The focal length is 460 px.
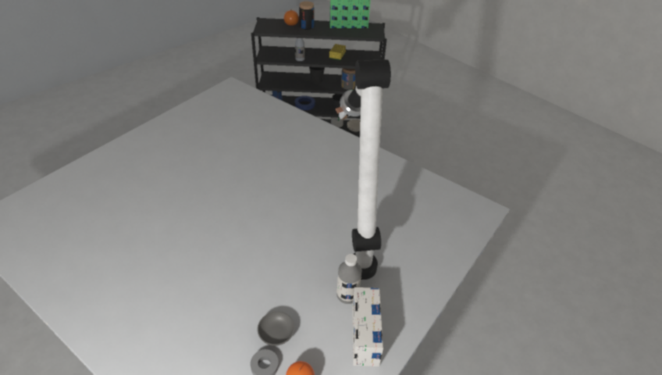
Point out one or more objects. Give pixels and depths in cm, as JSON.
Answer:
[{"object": "bottle", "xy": [348, 279], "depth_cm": 121.7}, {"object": "bowl", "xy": [275, 328], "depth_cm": 123.1}, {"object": "box", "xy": [367, 327], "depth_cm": 114.1}]

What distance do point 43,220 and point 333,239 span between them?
3.065 ft

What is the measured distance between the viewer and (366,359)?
1144 millimetres

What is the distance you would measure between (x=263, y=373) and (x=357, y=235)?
423 millimetres

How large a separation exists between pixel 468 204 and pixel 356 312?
646 mm

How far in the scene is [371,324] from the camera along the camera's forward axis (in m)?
1.147

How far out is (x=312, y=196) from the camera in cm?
160.3

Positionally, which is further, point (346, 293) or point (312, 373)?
point (346, 293)

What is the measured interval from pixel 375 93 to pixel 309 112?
1.587 m

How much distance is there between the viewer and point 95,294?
50.90 inches

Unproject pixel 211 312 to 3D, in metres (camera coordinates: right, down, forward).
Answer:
(-0.328, 0.340, 1.265)

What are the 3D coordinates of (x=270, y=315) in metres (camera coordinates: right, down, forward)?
(-0.162, 0.342, 1.241)

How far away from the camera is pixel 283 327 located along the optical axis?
1.233 metres

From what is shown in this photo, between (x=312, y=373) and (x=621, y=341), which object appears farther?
(x=621, y=341)

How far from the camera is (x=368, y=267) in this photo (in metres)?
1.347

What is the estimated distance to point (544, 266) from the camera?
2.289 meters

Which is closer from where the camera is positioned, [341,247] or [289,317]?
[289,317]

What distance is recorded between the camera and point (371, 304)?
118.9 cm
